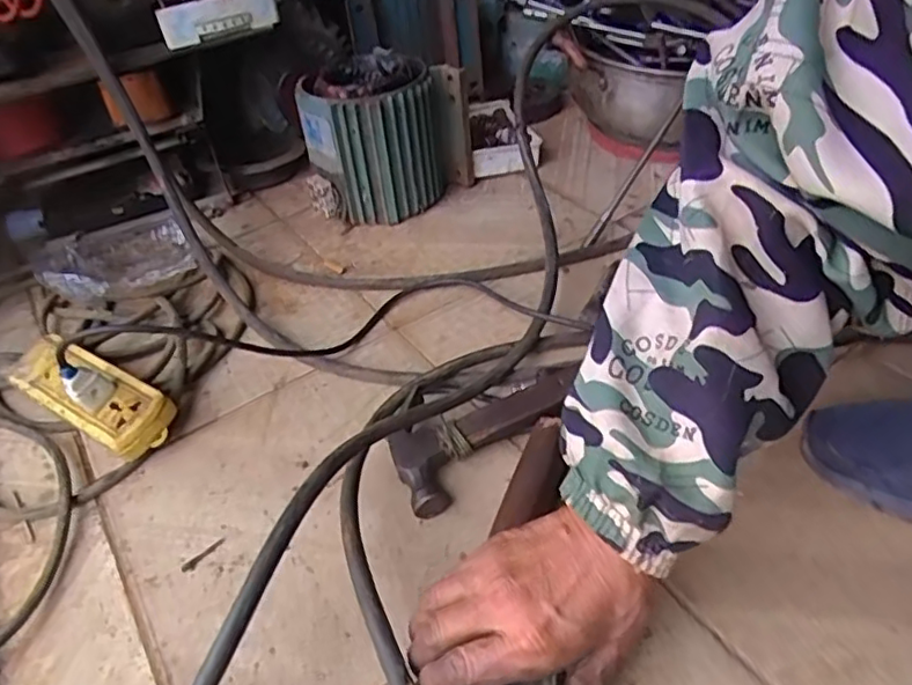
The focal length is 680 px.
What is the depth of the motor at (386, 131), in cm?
84.3
